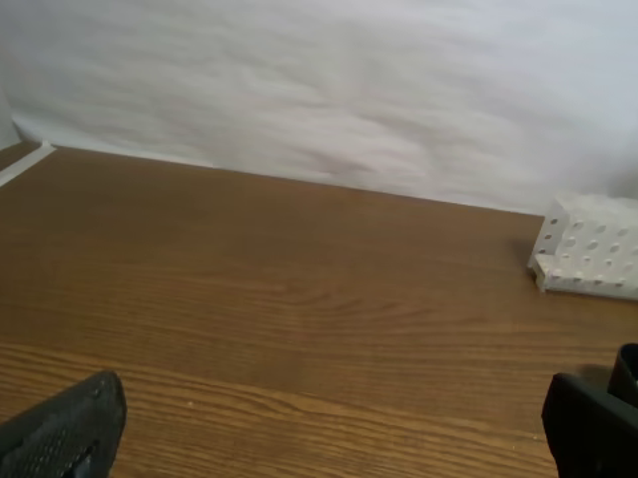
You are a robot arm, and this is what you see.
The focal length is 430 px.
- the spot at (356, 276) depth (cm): 44
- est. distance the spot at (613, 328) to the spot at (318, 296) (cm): 28
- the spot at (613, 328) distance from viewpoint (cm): 40
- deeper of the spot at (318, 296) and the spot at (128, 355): spot at (318, 296)
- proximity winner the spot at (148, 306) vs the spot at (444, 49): spot at (148, 306)
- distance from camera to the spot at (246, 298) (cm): 40
